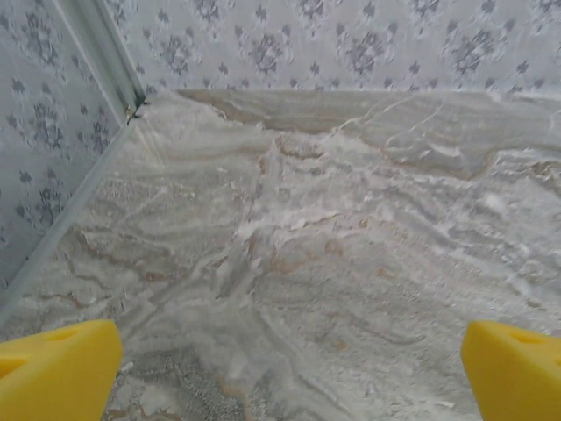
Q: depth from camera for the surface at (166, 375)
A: About 217 mm.
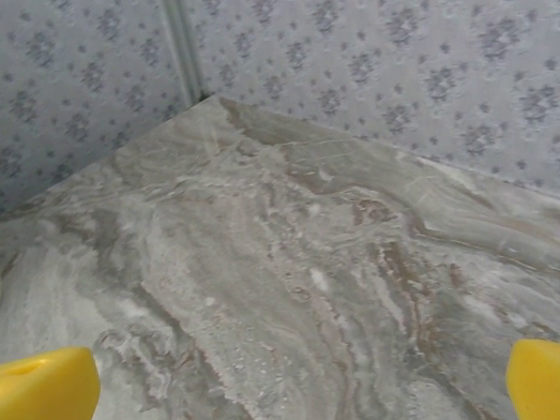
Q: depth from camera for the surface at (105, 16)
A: About 669 mm.
